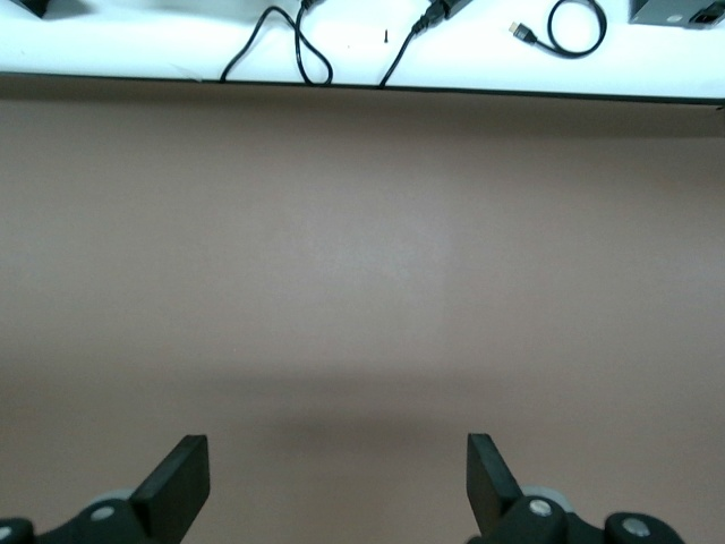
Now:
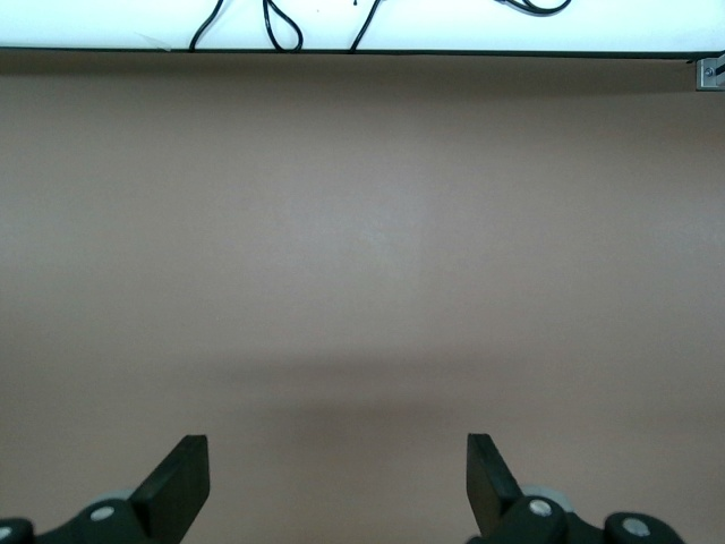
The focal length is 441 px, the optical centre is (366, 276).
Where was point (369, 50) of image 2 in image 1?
[398, 86]
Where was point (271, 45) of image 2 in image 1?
[301, 79]
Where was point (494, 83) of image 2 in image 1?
[522, 123]
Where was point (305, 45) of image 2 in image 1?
[334, 80]
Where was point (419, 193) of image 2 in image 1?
[444, 230]
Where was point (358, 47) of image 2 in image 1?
[387, 83]
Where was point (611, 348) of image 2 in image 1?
[637, 395]
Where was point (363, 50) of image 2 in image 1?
[392, 86]
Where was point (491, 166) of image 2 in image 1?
[517, 205]
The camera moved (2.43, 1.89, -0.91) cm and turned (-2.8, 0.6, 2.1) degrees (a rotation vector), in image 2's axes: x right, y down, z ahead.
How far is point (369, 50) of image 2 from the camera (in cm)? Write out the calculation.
Same point in image 1: (398, 86)
Lens distortion: small
Without the rotation = (398, 86) rotated by (2.8, -0.6, -2.1) degrees = (387, 59)
Disparity in x = 387 - 369 = 18 px
Pixels from centre = 387 - 366 = 21 px
Depth = (focal length · move right - pixels from centre · move ahead) / disparity = (441 · 2.43 - 21 · (-0.91)) / 18 = (1071.63 - (-19.11)) / 18 = 1090.74 / 18 = 60.6 cm
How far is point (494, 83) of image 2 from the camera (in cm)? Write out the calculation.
Same point in image 1: (522, 123)
Lens distortion: small
Without the rotation = (522, 123) rotated by (2.8, -0.6, -2.1) degrees = (514, 93)
Disparity in x = 514 - 494 = 20 px
Pixels from centre = 514 - 366 = 148 px
Depth = (focal length · move right - pixels from centre · move ahead) / disparity = (441 · 2.43 - 148 · (-0.91)) / 20 = (1071.63 - (-134.68)) / 20 = 1206.31 / 20 = 60.3 cm
